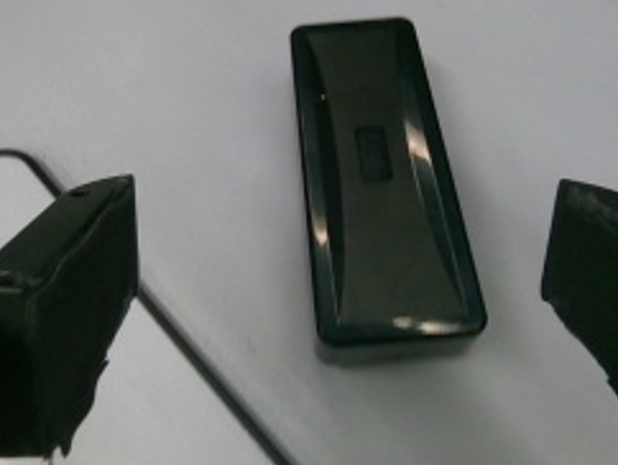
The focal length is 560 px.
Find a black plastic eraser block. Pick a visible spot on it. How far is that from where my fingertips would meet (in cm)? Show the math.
Where the fingertips would meet: at (329, 198), depth ≈ 11.2 cm
Black plastic eraser block: at (397, 292), depth ≈ 16.5 cm
Forward = object depth − fingertip depth = 16.5 − 11.2 = 5.3 cm
Right of the fingertips ≈ 2.4 cm
Down from the fingertips ≈ 3.1 cm
Total distance = √(forward² + right² + down²) = √(5.3² + 2.4² + 3.1²) = 6.6 cm
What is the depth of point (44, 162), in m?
0.227
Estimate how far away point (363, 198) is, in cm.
18.1
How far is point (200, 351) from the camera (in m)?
0.184
